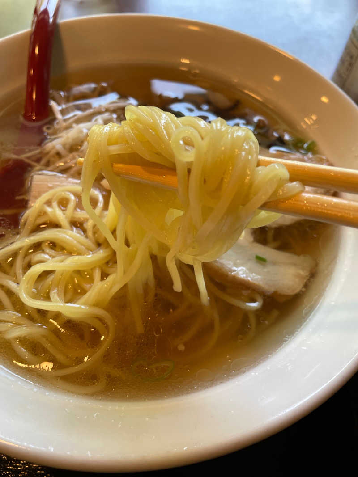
How far apart are the sliced chashu pork near 261,270 and the chopped green onion near 152,370 in real space, point to point? No need to be exact. Spell it out.
Eight centimetres.
Report the longest visible dimension of the chopped green onion near 152,370. No need to be exact. Spell it out.
Two centimetres.
Please tell me the depth of the sliced chashu pork near 261,270 as seen from the camera. No need to be exact. Spell it out.
Twenty-eight centimetres.
Estimate the distance from the camera to the chopped green onion near 152,370. No need to be exact. Spell it out.
Twenty-five centimetres.
